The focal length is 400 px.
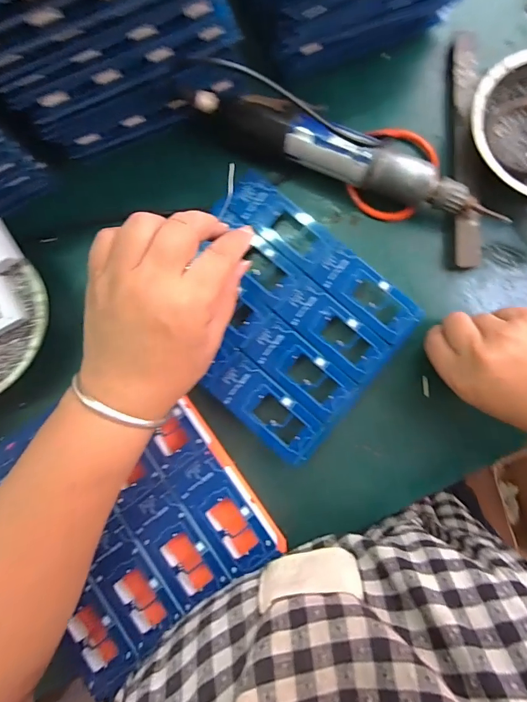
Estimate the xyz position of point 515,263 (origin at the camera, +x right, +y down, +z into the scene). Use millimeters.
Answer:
(224, -81, 327)

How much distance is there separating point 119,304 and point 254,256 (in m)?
0.15

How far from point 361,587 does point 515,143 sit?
34.9cm

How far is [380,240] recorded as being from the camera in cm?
33.1

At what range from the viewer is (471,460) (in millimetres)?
312

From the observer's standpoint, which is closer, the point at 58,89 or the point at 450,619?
the point at 450,619

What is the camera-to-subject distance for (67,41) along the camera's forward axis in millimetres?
233

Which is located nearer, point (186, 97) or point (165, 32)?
point (165, 32)

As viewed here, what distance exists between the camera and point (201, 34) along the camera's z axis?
25.6cm

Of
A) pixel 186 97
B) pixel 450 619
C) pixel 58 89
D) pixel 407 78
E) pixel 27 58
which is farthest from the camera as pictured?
pixel 407 78

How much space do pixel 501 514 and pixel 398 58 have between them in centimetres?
81.7

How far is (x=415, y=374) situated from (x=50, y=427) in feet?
0.88

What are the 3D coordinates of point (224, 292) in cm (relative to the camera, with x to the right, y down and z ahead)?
(-2.2, -3.9, 23.7)

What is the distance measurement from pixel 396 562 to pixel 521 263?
26.2cm

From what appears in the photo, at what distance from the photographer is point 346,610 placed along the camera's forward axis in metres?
0.22

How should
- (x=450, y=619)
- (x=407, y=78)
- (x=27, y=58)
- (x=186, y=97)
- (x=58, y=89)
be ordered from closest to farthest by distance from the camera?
(x=450, y=619)
(x=27, y=58)
(x=58, y=89)
(x=186, y=97)
(x=407, y=78)

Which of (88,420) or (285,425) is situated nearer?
(88,420)

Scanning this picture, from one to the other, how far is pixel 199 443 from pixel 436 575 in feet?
0.59

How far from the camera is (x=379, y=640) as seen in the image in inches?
8.18

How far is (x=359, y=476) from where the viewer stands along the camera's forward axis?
1.116ft

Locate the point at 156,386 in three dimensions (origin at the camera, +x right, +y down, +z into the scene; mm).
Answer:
(-57, 15, 227)

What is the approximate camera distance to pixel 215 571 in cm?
32.3

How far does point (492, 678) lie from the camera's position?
0.635 ft
